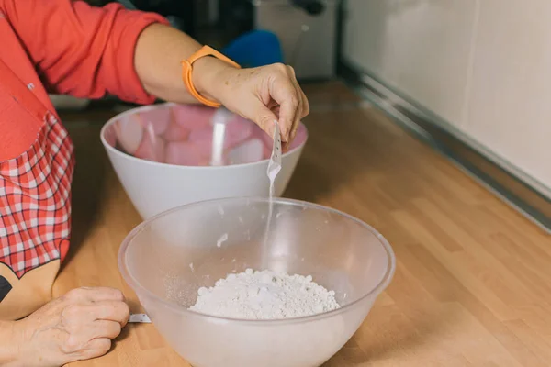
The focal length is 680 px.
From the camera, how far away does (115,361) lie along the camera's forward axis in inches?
30.3

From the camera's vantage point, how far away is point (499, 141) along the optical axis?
1.20 metres

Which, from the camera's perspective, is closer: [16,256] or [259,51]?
[16,256]

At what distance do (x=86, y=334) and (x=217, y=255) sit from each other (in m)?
0.21

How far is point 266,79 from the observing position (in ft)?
2.88

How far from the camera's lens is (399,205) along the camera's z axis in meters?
1.14

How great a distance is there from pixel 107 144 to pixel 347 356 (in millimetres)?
457

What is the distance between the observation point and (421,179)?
1.24 metres

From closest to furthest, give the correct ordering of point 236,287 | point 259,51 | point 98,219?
1. point 236,287
2. point 98,219
3. point 259,51

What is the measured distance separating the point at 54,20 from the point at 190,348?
57 cm

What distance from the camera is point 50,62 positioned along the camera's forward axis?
3.41 feet

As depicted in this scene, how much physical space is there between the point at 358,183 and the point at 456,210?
0.19 meters

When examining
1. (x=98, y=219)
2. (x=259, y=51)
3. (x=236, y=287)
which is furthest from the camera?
(x=259, y=51)

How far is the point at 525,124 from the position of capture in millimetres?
1112

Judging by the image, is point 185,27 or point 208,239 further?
point 185,27

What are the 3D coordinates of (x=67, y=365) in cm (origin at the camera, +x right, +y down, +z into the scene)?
(-23, 20, 77)

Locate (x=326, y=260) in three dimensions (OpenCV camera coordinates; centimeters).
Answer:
(7, 10, 88)

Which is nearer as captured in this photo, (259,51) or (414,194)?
(414,194)

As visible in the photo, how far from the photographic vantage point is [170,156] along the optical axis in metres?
1.14

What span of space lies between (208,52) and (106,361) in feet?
1.54

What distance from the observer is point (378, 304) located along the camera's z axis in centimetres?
87

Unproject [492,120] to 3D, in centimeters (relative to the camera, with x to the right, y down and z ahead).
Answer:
(38, -11, 121)

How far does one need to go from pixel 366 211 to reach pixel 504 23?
1.29 ft
